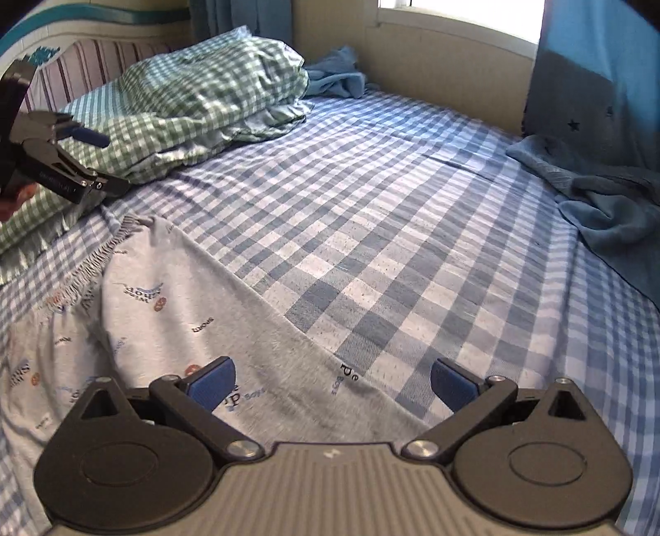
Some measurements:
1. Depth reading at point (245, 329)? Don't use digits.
Twenty-seven centimetres
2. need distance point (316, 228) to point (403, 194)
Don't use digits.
Fifteen centimetres
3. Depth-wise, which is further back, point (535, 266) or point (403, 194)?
Point (403, 194)
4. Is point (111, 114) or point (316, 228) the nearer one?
Point (316, 228)
